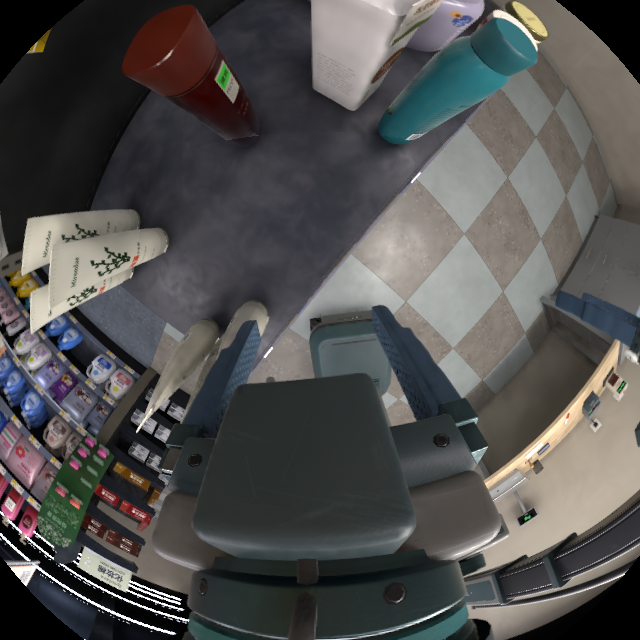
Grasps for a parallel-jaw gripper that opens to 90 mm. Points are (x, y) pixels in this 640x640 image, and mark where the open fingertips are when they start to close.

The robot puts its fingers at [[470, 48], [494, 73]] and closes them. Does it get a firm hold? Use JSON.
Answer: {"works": false, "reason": "too_narrow"}

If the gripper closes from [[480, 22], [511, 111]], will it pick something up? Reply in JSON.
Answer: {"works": true}

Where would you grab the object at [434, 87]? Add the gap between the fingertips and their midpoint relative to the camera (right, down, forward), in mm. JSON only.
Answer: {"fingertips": [[446, 27], [514, 97]], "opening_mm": 59, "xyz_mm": [96, -152, 54]}

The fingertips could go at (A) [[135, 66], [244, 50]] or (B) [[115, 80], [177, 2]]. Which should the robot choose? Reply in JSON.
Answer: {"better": "A", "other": "misses"}

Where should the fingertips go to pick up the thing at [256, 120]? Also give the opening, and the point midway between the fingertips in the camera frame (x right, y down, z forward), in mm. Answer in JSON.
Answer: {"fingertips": [[135, 82], [231, 57]], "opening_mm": 68, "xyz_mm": [-82, -146, 64]}

